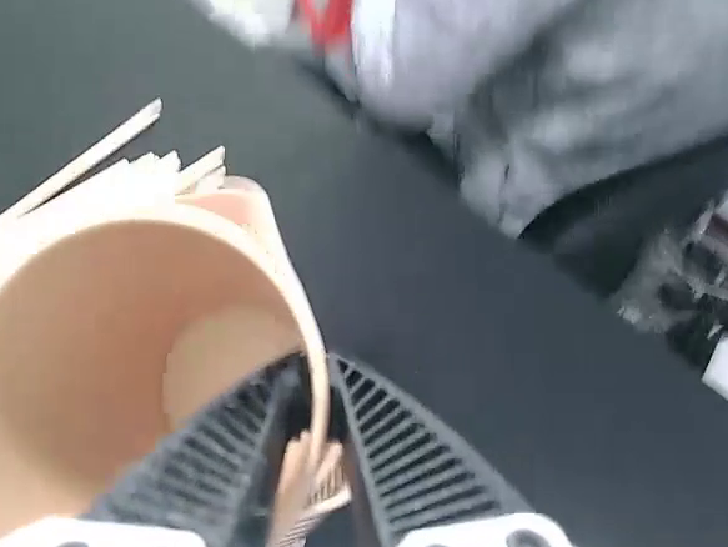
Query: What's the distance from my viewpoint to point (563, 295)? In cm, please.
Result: Approximately 46.8 centimetres.
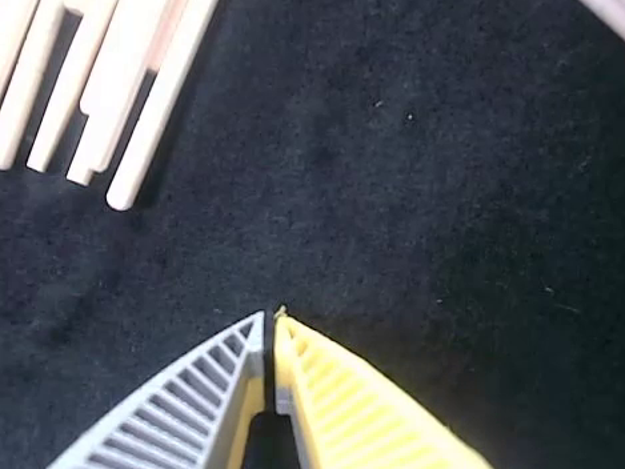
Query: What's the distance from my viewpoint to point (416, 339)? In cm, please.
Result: Approximately 14.6 centimetres.
